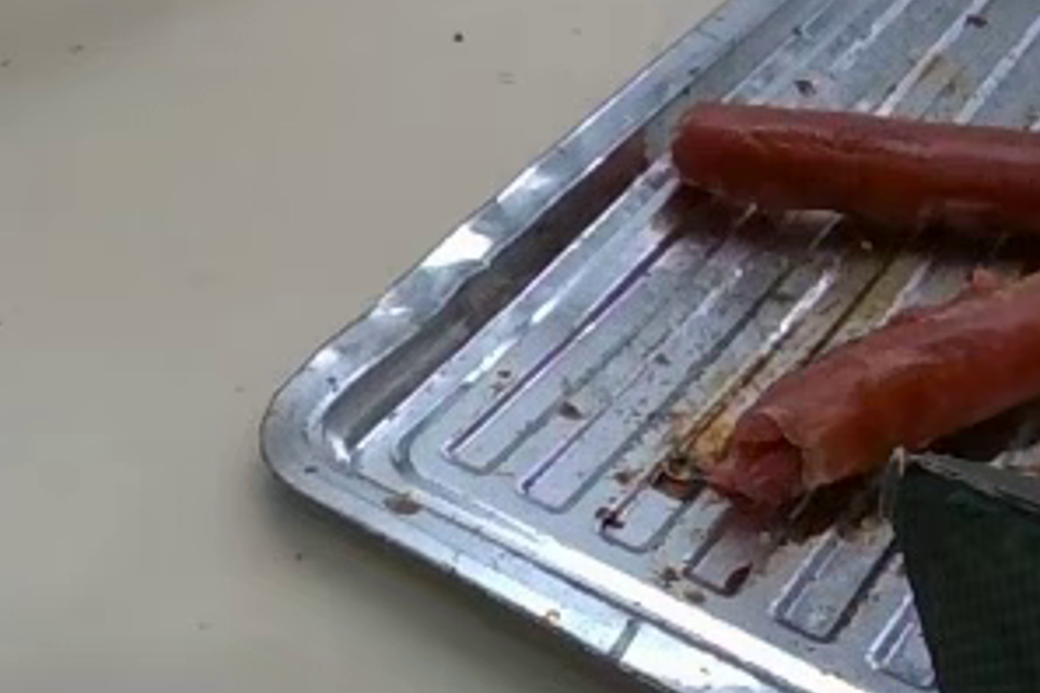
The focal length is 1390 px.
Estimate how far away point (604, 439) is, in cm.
20.0
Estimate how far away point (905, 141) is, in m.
0.229
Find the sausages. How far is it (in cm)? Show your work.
Pixel: (964, 173)
Opposite edges: (982, 235), (993, 127)
Size in pixels = √((993 - 982)² + (235 - 127)²) = 109 px
True size ≈ 1.8 cm
Depth = focal length × true size / size in pixels = 1390 × 1.8 / 109 = 23.0 cm
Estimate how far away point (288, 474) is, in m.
0.185
